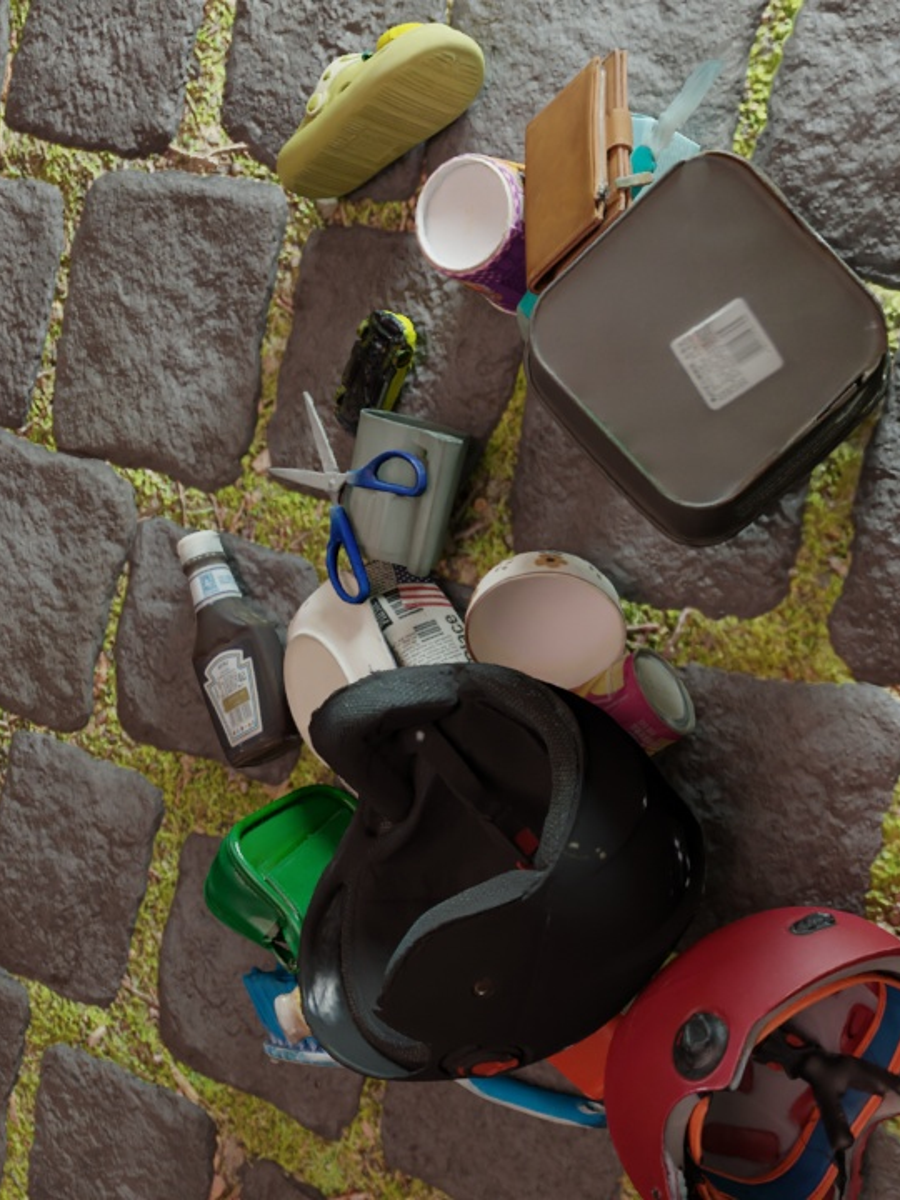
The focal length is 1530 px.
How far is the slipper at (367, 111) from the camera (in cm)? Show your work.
Opposite edges: (278, 179), (475, 40)
Real size parallel to the image plane ≈ 18.2 cm
Size in pixels = √((475 - 278)² + (179 - 40)²) = 241 px
Depth = focal length · real size / size in pixels = 1530 · 18.2 / 241 = 115.5 cm
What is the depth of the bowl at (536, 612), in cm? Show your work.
Opposite edges: (465, 622), (625, 622)
Real size parallel to the image plane ≈ 11.4 cm
Size in pixels = 625 - 465 = 160 px
Depth = focal length · real size / size in pixels = 1530 · 11.4 / 160 = 109.0 cm
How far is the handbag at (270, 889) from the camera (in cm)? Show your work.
Opposite edges: (342, 788), (278, 961)
Real size parallel to the image plane ≈ 14.0 cm
Size in pixels = √((342 - 278)² + (961 - 788)²) = 184 px
Depth = focal length · real size / size in pixels = 1530 · 14.0 / 184 = 116.4 cm
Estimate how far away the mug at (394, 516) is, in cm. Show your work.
Opposite edges: (419, 418), (377, 561)
Real size parallel to the image plane ≈ 11.0 cm
Size in pixels = √((419 - 377)² + (561 - 418)²) = 149 px
Depth = focal length · real size / size in pixels = 1530 · 11.0 / 149 = 113.0 cm
